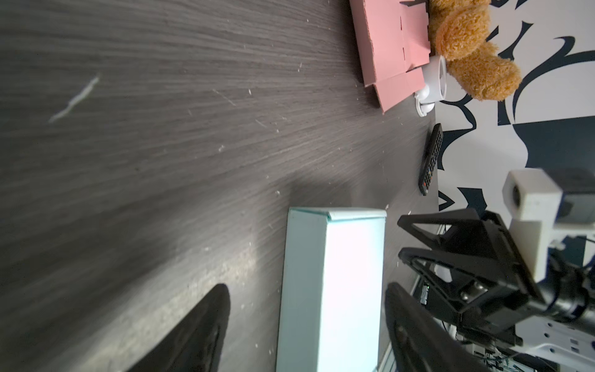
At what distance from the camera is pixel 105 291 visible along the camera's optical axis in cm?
9.1

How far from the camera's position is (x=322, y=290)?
0.472 ft

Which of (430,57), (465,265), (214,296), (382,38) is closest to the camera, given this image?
(214,296)

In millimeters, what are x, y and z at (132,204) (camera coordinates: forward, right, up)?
(97, -81, -12)

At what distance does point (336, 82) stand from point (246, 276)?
187 mm

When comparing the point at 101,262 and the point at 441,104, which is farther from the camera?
the point at 441,104

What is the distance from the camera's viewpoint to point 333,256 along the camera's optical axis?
15.0cm

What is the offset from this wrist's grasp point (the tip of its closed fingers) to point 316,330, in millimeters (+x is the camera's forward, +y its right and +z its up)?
(49, 9, -48)

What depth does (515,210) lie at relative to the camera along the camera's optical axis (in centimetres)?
17.1

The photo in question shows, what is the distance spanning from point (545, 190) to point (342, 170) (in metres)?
0.156

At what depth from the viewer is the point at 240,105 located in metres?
0.138

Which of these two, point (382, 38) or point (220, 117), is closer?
point (220, 117)

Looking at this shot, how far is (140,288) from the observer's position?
10.0cm

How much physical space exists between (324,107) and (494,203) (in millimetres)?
664

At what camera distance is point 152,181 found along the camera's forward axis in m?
0.103

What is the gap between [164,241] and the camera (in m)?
0.107

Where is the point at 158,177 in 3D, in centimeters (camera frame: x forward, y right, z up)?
(10.5, -7.4, 0.0)

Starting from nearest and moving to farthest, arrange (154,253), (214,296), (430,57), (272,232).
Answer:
(214,296) < (154,253) < (272,232) < (430,57)

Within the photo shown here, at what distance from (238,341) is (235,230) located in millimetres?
71

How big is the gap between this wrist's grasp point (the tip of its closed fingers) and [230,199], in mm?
72

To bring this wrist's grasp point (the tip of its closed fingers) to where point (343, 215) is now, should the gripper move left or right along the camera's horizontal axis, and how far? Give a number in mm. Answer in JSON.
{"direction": "right", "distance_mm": 30}

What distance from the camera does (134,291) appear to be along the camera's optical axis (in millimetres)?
99

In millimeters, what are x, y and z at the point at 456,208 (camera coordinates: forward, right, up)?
(660, 480, -92)

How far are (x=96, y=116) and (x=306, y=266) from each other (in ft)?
0.461

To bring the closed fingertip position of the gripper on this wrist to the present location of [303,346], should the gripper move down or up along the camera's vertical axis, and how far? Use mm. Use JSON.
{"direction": "down", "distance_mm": 63}

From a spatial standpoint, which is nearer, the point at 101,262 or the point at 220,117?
the point at 101,262

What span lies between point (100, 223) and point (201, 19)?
110 millimetres
